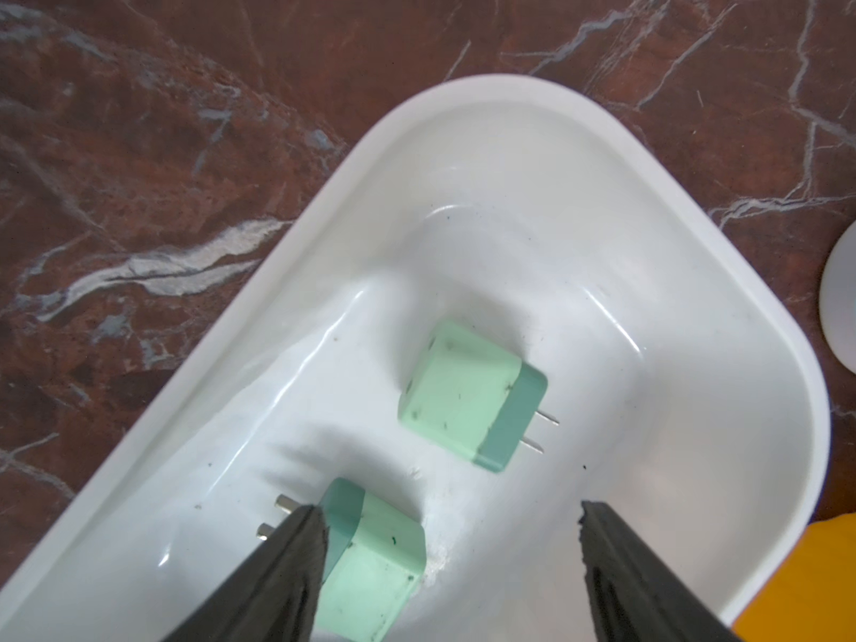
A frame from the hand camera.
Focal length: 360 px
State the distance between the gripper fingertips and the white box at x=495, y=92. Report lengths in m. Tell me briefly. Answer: I'd put it at 0.102 metres.
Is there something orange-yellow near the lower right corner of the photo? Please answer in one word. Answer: Yes
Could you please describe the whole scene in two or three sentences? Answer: A white container with rounded corners sits on a dark reddish-brown marbled surface. Inside it are two pale green blocks with darker green ends and metal prongs, which look like plug adapters. Two dark gripper fingers reach in from the bottom of the view.
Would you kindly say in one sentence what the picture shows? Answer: The picture shows a gripper above a white container holding two green, pronged objects that look like plug adapters.
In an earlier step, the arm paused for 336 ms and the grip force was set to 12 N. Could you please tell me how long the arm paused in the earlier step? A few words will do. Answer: It paused for 336 ms.
